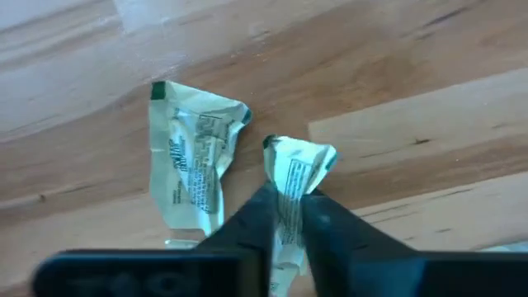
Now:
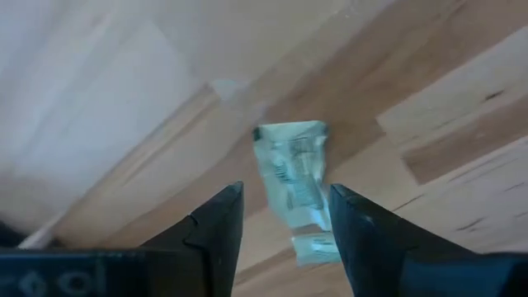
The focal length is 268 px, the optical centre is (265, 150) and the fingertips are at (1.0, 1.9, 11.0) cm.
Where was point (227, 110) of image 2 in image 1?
[128, 45]
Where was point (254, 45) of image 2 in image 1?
out of view
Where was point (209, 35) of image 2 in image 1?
out of view
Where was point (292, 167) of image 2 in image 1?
[193, 151]
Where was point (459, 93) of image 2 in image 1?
[395, 127]
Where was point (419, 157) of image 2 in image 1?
[336, 184]
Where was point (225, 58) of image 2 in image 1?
out of view
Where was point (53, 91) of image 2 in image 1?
out of view
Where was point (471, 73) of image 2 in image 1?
[413, 109]
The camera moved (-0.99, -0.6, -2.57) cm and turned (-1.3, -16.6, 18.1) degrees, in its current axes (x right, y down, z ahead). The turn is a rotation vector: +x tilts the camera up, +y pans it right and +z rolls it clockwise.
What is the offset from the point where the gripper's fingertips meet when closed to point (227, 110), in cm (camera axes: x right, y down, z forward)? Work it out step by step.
In image 1: (128, 45)
Lens distortion: small
Without the rotation = (128, 45) rotated by (1.3, 16.6, -18.1) degrees = (191, 81)
Disparity in x = 191 - 227 = -36 px
Pixels from centre = 191 - 265 = -74 px
Depth = (focal length × move right - pixels from centre × move ahead) / disparity = (268 × (-0.99) - (-74) × (-2.57)) / (-36) = (-265.32 - 190.18) / (-36) = -455.5 / (-36) = 12.7 cm
Right of the camera = (x - centre x) × depth / focal length = (227 - 265) × 12.7 / 268 = -1.8 cm
Down from the camera = (y - centre y) × depth / focal length = (110 - 150) × 12.7 / 268 = -1.9 cm
From the fingertips = (right, down, depth) - fingertips = (-1.8, -1.9, 12.7) - (1.0, 1.9, 11.0) = (-2.8, -3.8, 1.7) cm
Between the fingers? no
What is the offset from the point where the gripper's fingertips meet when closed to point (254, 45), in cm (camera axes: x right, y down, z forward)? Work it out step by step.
In image 1: out of view, so can't triangulate
Depth ≈ 10.5 cm
Right of the camera = (x - centre x) × depth / focal length = (254 - 265) × 10.5 / 268 = -0.4 cm
Down from the camera = (y - centre y) × depth / focal length = (45 - 150) × 10.5 / 268 = -4.1 cm
From the fingertips = (right, down, depth) - fingertips = (-0.4, -4.1, 10.5) - (1.0, 1.9, 11.0) = (-1.4, -6.0, -0.5) cm
Between the fingers? no
